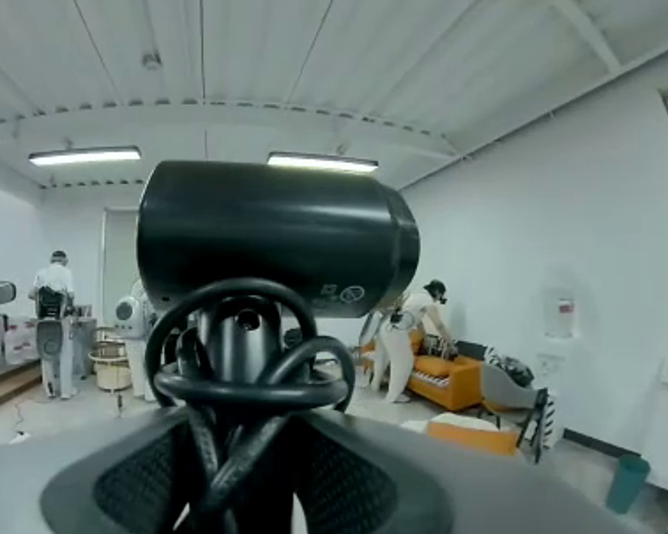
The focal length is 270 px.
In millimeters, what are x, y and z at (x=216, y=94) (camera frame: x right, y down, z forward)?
(-884, -1472, 1868)

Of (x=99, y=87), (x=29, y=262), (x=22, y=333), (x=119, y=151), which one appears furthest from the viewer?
(x=29, y=262)

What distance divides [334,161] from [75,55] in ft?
7.941

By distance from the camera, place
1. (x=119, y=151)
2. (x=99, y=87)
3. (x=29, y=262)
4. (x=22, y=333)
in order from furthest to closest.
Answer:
(x=29, y=262), (x=22, y=333), (x=119, y=151), (x=99, y=87)

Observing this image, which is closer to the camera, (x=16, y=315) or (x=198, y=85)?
(x=198, y=85)

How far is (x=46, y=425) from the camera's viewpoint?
4.095 ft

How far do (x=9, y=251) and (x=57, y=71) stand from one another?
12.230 feet

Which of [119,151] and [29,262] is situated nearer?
[119,151]

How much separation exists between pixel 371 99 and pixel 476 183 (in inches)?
60.89

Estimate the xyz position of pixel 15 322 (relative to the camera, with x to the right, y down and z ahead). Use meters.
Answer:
(-4.439, 0.823, 1.998)

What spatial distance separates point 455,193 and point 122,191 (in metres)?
4.771

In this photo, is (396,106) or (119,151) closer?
(119,151)

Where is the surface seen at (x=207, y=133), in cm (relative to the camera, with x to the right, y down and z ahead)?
(-123.6, -143.2, 241.2)

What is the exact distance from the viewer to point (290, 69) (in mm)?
1772

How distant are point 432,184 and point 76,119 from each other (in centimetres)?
413.6

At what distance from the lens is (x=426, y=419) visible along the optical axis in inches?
99.35

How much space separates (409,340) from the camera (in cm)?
310.1

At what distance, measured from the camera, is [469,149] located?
2890mm

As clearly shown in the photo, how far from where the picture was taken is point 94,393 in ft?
6.902

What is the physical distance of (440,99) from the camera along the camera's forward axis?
7.654 feet

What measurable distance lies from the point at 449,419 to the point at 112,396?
3.303 m

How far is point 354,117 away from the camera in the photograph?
2519 mm

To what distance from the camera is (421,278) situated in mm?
3837
